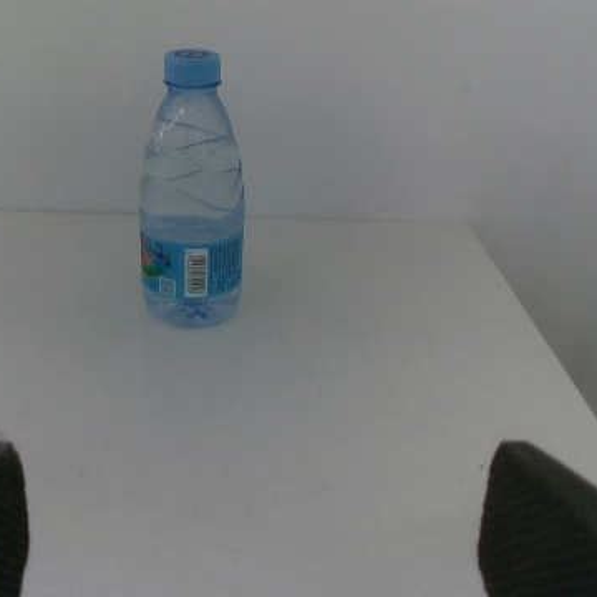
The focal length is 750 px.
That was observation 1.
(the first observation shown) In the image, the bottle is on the left.
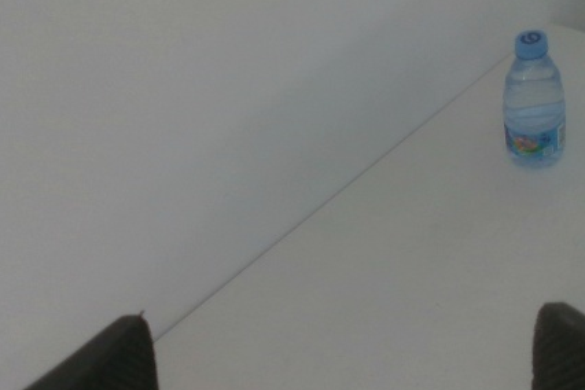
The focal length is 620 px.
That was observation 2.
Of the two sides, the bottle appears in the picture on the right.
